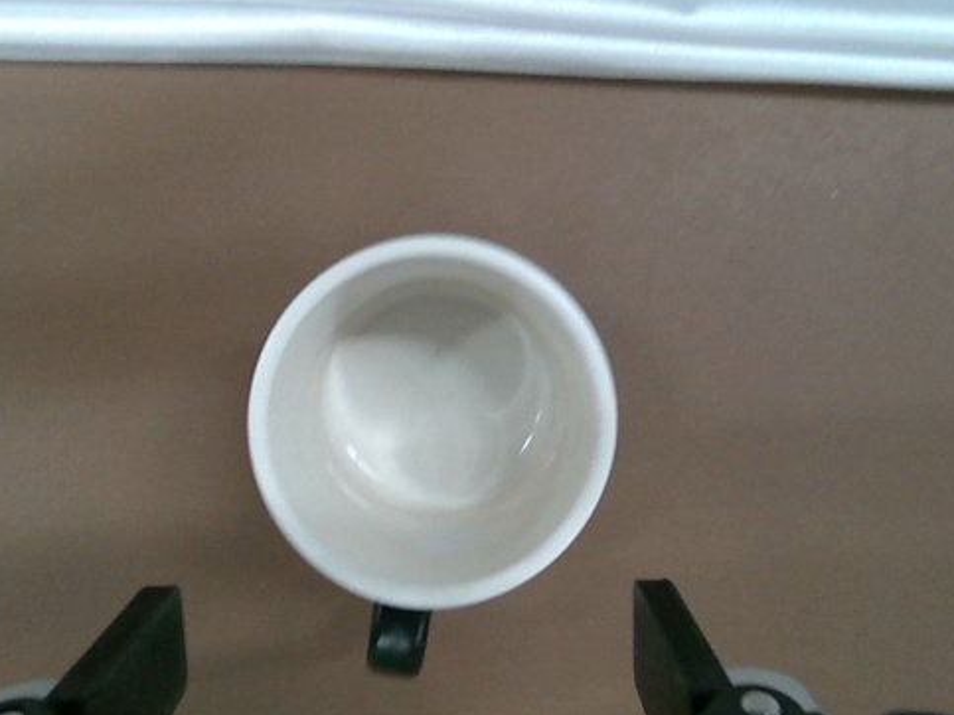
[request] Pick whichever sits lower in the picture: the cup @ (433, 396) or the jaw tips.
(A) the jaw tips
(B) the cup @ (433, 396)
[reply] (A)
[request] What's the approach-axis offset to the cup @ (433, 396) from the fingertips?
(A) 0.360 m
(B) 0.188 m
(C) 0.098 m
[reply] (C)
